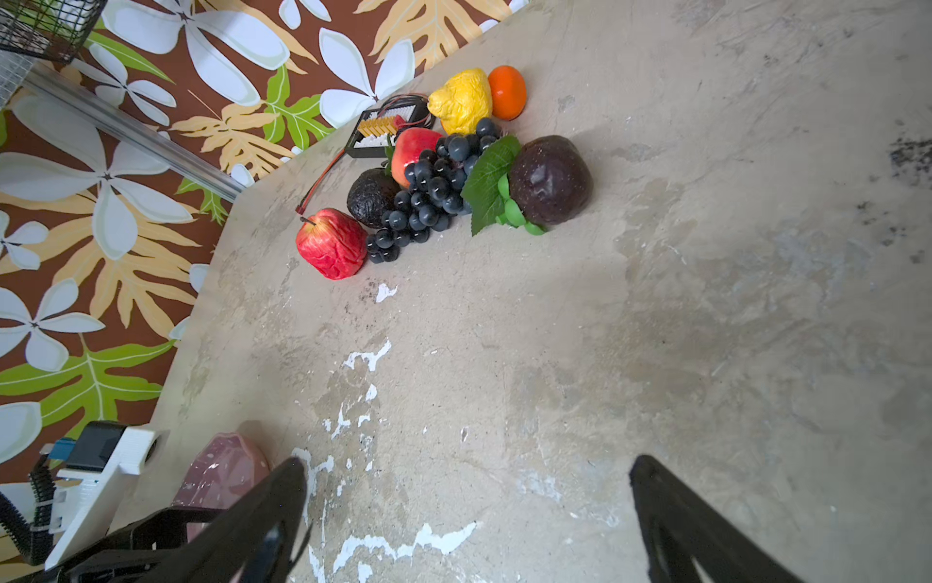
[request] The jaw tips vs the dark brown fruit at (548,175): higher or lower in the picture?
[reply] The jaw tips are lower in the picture.
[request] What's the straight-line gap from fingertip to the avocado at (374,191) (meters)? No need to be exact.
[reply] 0.30 m, roughly.
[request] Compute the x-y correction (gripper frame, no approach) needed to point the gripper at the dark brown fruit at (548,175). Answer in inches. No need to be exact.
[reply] Go 2 in right and 2 in up.
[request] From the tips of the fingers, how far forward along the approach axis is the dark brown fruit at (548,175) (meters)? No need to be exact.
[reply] Looks like 0.17 m.
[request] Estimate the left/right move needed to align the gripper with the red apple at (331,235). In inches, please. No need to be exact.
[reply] About 6 in left.
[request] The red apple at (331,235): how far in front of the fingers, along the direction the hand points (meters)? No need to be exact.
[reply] Estimated 0.27 m.
